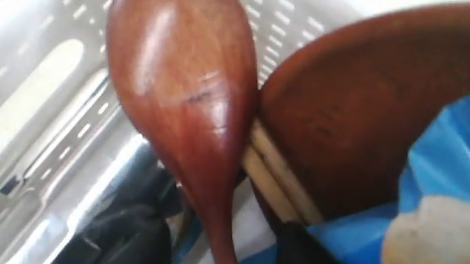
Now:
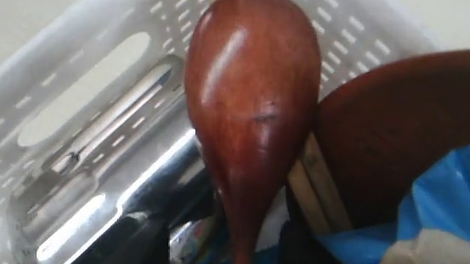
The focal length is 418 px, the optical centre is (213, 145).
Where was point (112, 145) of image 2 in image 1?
[59, 158]
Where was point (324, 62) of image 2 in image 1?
[268, 46]
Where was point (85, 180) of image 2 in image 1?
[32, 202]
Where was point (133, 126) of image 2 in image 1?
[78, 136]
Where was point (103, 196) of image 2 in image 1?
[52, 217]
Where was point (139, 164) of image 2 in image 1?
[87, 176]
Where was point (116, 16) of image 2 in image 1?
[35, 27]
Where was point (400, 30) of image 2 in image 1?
[328, 3]
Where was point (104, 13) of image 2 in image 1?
[19, 25]
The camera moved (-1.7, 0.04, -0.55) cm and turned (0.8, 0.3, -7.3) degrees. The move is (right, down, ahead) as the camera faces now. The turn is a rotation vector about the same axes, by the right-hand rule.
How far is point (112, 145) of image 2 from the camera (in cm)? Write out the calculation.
Match in image 1: (59, 158)
Lens distortion: small
With the camera's turn undone = (59, 158) rotated by (-0.8, -0.3, 7.3) degrees = (56, 144)
Parallax in x = 56 - 112 = -56 px
Pixels from centre = 56 - 213 = -157 px
Depth = (focal length * move right - pixels from centre * move ahead) / parallax = (418 * (-1.7) - (-157) * (-0.55)) / (-56) = (-710.6 - 86.35) / (-56) = -796.95 / (-56) = 14.2 cm
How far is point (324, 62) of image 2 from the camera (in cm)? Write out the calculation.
Match in image 1: (268, 46)
Lens distortion: small
With the camera's turn undone = (268, 46) rotated by (-0.8, -0.3, 7.3) degrees = (277, 60)
Parallax in x = 277 - 324 = -47 px
Pixels from centre = 277 - 213 = 64 px
Depth = (focal length * move right - pixels from centre * move ahead) / parallax = (418 * (-1.7) - 64 * (-0.55)) / (-47) = (-710.6 - (-35.2)) / (-47) = -675.4 / (-47) = 14.4 cm
